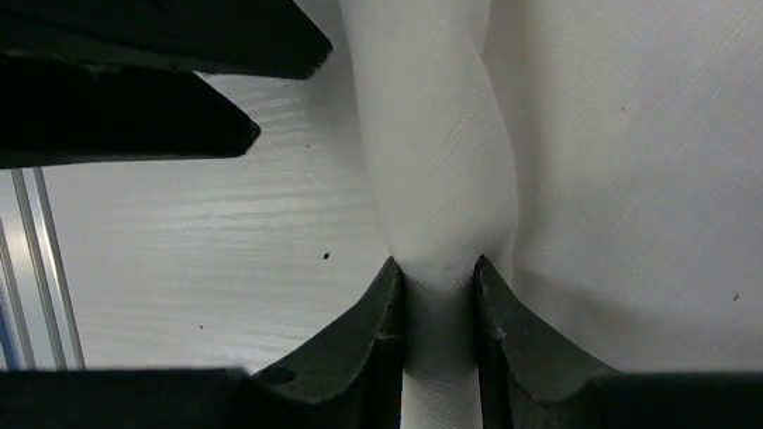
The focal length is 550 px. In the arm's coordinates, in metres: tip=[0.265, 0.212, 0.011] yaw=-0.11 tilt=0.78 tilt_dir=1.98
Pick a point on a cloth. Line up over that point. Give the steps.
Cloth: at (627, 66)
Where the gripper would land: (454, 268)
Gap right in the picture: about 0.044 m
Gap up in the picture: about 0.055 m
Picture right, in the arm's axes = (cos(yaw), sin(yaw)) = (cos(-0.11), sin(-0.11)) = (0.994, -0.110)
Picture up, in the arm's axes = (-sin(yaw), cos(yaw)) = (0.110, 0.994)
Move = gap right * picture right + gap up * picture up = 0.044 * (0.994, -0.110) + 0.055 * (0.110, 0.994) = (0.050, 0.050) m
New position = tip + move = (0.265, 0.212) + (0.050, 0.050) = (0.315, 0.262) m
Length of the move = sqrt(0.050^2 + 0.050^2) = 0.071 m
Lined up before the move (within 0.02 m)? 0.071 >= 0.02, so no
